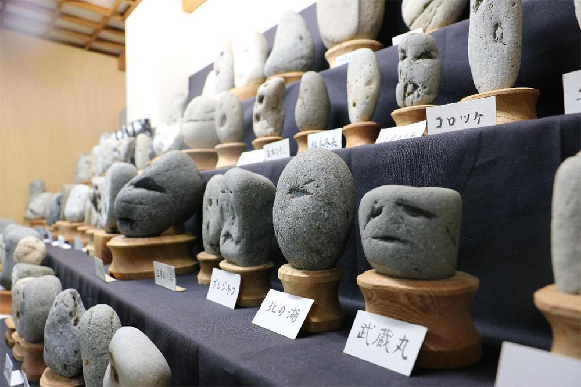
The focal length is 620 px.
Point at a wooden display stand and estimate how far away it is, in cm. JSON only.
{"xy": [429, 314], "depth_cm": 69.7}
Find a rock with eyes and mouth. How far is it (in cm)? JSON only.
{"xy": [314, 209], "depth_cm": 82.1}
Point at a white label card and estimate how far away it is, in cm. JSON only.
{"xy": [385, 341], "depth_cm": 71.5}
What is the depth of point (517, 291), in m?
0.774
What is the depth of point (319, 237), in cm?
82.7
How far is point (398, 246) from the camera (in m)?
0.709
